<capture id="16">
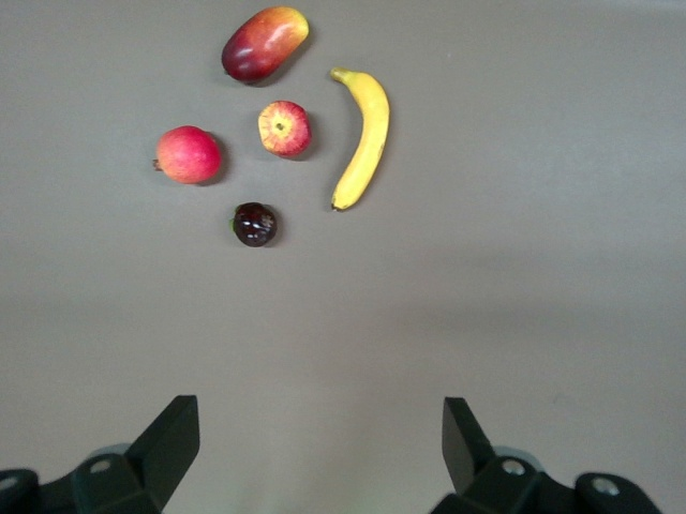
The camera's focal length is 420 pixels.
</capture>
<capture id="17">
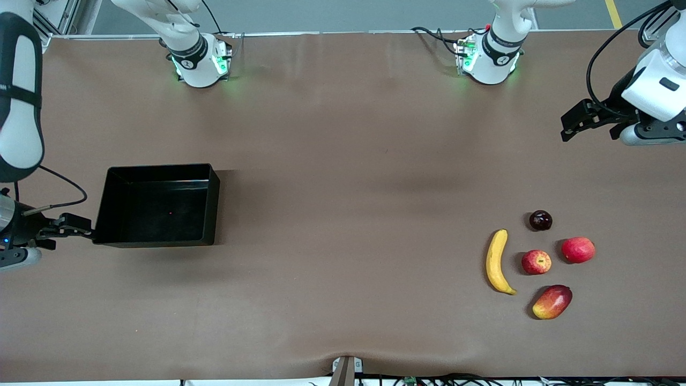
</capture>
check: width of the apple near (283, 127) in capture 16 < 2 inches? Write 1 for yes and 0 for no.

0

